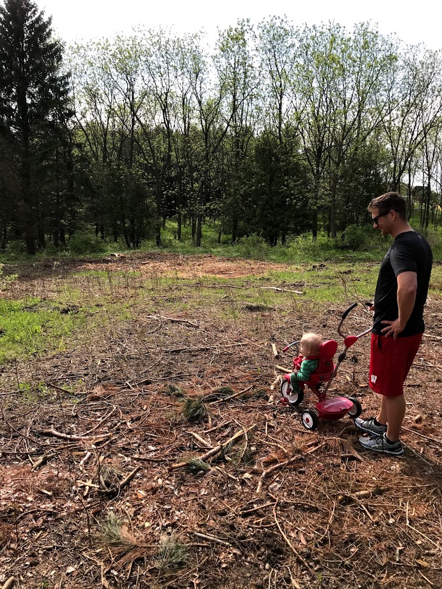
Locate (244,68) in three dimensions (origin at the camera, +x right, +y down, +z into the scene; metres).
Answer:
(1.48, -14.52, 23.45)

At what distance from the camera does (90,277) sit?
1170cm

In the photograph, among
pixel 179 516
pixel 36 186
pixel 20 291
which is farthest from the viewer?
pixel 36 186

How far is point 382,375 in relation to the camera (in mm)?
2820

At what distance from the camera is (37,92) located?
1781 cm

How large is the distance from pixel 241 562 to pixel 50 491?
150cm

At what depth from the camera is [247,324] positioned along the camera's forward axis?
6605 mm

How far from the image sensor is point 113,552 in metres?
2.17

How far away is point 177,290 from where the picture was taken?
9617 millimetres

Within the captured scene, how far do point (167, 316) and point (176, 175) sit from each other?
930 inches

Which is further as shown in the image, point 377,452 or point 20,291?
point 20,291

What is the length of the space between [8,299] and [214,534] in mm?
8129

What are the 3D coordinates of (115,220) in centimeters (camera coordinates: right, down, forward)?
(-643, -450, 2234)

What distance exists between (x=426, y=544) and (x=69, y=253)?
19904mm

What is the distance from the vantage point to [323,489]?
2.66 meters

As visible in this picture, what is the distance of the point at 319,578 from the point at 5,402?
138 inches

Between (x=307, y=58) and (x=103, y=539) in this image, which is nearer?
(x=103, y=539)

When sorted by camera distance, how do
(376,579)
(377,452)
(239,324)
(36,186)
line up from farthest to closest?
(36,186) > (239,324) > (377,452) > (376,579)

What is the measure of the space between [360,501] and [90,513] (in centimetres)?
186

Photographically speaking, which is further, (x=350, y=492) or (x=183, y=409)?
(x=183, y=409)

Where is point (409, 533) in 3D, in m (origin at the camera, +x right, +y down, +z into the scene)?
(1.18, 1.49, 2.28)

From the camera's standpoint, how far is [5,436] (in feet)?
11.1

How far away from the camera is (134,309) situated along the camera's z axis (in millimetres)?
7703
